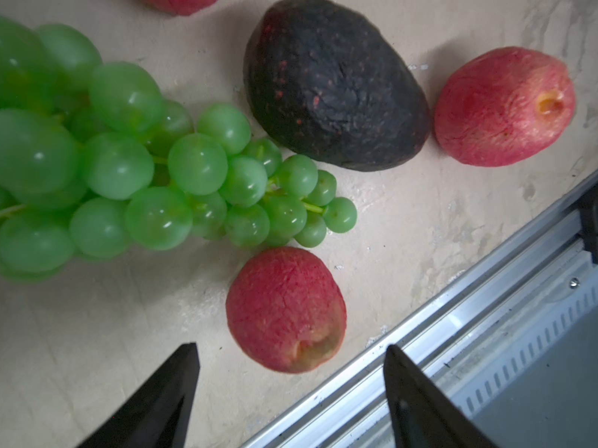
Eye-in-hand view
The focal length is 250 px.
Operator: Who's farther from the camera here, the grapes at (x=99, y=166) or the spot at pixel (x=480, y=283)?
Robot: spot at pixel (x=480, y=283)
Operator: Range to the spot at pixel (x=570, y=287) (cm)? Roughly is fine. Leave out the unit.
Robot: 24
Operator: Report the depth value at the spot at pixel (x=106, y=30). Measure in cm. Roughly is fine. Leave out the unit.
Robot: 10
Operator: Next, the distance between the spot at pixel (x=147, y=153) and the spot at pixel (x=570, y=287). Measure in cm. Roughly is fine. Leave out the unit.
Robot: 35
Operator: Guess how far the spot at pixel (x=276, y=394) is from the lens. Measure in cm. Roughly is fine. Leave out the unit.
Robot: 17
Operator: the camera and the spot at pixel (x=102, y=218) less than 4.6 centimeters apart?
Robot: No
